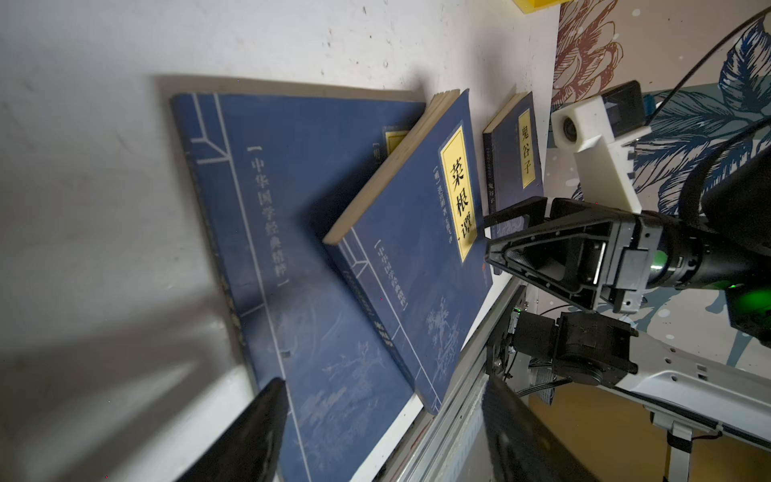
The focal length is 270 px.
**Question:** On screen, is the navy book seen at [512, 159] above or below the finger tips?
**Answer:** above

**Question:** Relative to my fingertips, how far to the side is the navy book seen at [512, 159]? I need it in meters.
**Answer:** 0.161 to the right

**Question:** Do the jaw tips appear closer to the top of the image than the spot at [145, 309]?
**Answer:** no

